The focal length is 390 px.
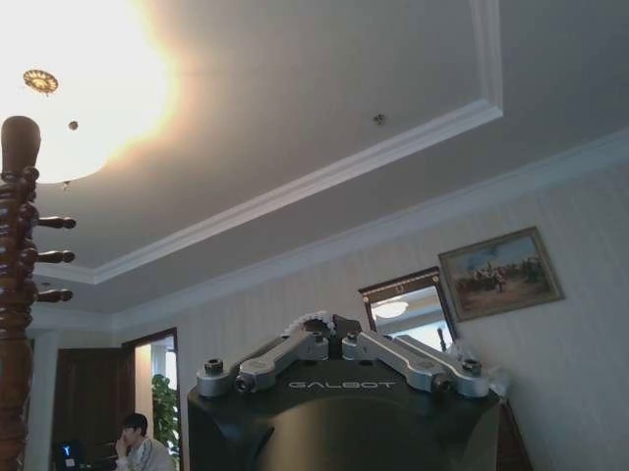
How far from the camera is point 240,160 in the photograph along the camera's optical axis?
102.05 inches

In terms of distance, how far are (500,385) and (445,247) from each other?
1.224 metres

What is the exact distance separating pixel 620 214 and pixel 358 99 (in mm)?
2177

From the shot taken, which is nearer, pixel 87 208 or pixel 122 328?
pixel 87 208

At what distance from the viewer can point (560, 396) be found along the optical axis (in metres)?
2.673

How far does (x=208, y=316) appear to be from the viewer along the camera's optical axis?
13.987ft

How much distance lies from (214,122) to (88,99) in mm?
728

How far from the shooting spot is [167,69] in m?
1.809

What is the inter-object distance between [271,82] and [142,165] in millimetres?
1025

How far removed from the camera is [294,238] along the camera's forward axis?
365.4 cm

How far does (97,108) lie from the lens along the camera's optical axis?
163.9cm

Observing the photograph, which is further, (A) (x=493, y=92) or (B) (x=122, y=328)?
(B) (x=122, y=328)

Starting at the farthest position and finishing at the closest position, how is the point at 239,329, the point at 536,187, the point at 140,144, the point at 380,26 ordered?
1. the point at 239,329
2. the point at 536,187
3. the point at 140,144
4. the point at 380,26

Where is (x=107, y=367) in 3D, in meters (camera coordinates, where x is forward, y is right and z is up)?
(4.434, -2.357, -1.509)

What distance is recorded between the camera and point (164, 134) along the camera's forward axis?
2221 mm

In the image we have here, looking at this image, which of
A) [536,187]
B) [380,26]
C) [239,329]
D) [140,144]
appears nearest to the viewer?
[380,26]

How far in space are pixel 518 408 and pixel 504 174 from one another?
184.2cm

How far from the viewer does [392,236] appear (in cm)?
356.8

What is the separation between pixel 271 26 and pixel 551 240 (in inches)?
102.12

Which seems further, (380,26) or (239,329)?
(239,329)

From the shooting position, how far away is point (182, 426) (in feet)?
13.197

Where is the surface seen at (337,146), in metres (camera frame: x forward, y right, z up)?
(2.658, 0.190, 0.635)

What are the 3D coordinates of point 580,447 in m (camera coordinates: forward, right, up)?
(2.550, 1.811, -1.409)
